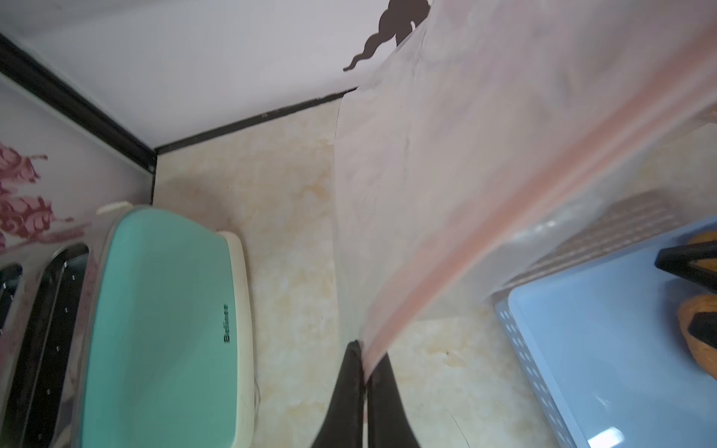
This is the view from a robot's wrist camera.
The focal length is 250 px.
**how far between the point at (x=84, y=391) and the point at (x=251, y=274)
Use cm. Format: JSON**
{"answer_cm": 22.4}

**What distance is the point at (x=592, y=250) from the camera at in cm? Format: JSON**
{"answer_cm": 35.7}

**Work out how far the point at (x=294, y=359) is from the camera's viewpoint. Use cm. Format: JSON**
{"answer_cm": 34.4}

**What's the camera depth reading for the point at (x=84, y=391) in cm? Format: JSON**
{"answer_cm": 17.7}

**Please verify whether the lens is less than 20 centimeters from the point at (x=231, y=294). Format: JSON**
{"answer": false}

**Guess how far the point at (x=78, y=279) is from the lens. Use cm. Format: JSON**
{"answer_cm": 21.6}

